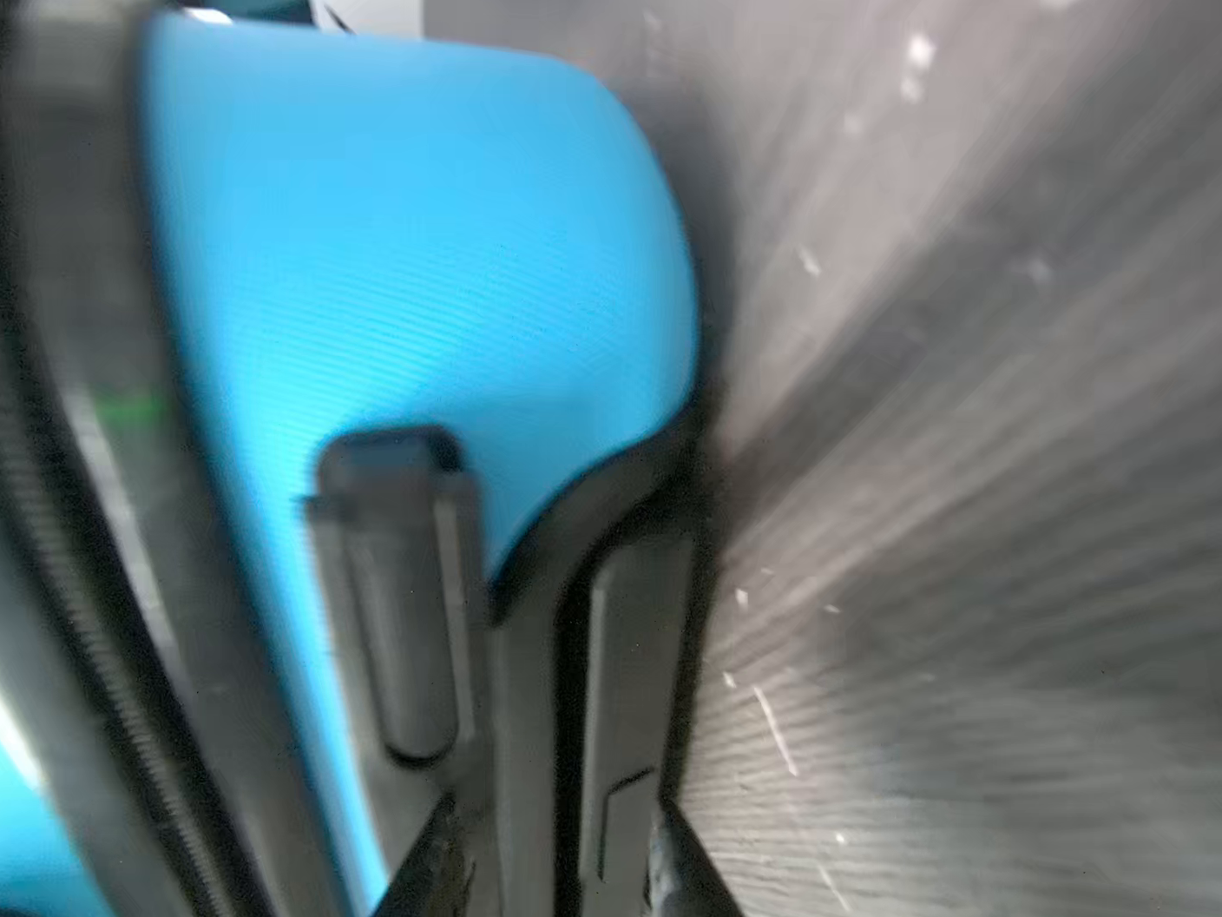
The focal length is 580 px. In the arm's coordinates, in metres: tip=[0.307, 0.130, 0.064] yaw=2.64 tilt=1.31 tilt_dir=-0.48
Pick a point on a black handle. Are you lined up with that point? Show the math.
Black handle: at (627, 678)
Going straight down, the gripper lands at: (809, 751)
Gap right in the picture ≈ -0.020 m
Gap up in the picture ≈ 0.005 m
Picture right, in the arm's axes = (cos(yaw), sin(yaw)) = (cos(2.64), sin(2.64)) = (-0.877, 0.481)
Picture up, in the arm's axes = (-sin(yaw), cos(yaw)) = (-0.481, -0.877)
Move = gap right × picture right + gap up × picture up = -0.020 × (-0.877, 0.481) + 0.005 × (-0.481, -0.877) = (0.015, -0.014) m
Target = tip + move = (0.307, 0.130) + (0.015, -0.014) = (0.322, 0.116) m
Length of the move = √(0.015² + (-0.014)²) = 0.021 m
Lined up (within 0.02 m)? 0.021 ≥ 0.02, so no
